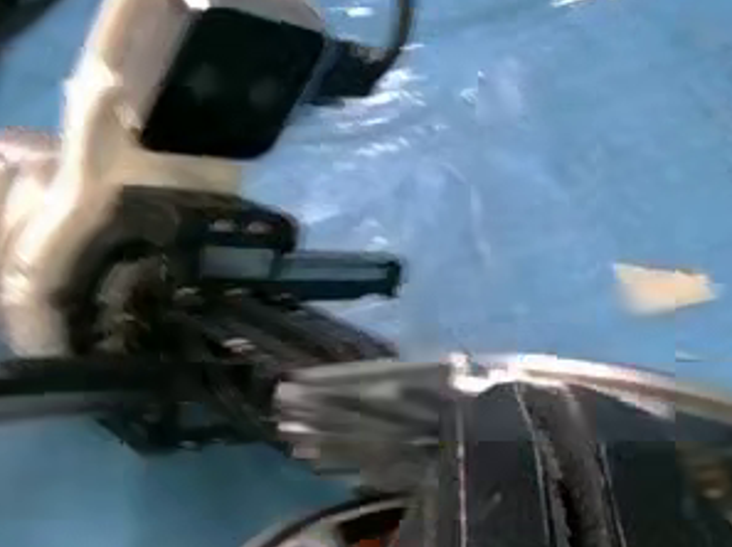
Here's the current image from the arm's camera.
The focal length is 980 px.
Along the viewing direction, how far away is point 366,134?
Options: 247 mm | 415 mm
415 mm
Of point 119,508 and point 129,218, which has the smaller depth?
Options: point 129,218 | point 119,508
point 129,218
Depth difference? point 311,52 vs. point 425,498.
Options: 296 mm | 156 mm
156 mm
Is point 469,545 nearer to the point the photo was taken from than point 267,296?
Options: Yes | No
Yes
